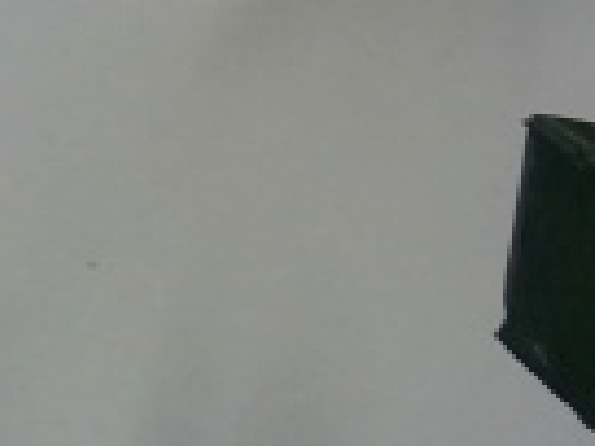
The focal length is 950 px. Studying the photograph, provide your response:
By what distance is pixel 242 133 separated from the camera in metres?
0.261

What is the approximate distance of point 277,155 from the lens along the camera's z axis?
0.841 feet

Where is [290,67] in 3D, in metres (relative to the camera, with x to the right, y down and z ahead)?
(-0.002, -0.045, 0.279)

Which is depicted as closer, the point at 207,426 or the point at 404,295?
the point at 207,426

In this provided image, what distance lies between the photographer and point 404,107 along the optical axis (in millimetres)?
268

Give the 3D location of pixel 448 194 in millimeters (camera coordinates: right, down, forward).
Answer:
(36, -8, 248)

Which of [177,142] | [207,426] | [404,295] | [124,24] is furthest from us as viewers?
[124,24]

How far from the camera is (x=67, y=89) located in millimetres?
272

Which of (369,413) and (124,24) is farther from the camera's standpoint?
(124,24)

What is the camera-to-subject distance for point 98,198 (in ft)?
0.802

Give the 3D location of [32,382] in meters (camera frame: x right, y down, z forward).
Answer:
(-0.058, 0.035, 0.208)

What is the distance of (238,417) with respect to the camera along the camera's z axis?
20.6cm

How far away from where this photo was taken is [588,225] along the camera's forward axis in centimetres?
9.6

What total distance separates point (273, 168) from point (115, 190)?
0.042 metres

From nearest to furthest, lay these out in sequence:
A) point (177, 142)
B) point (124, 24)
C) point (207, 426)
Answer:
point (207, 426)
point (177, 142)
point (124, 24)

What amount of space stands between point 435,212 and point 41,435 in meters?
0.108

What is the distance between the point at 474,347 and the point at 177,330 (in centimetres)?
6.4

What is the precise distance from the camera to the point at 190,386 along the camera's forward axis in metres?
0.210

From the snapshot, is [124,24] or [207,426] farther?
[124,24]

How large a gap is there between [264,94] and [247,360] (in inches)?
3.45

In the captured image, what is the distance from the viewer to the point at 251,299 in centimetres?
22.5
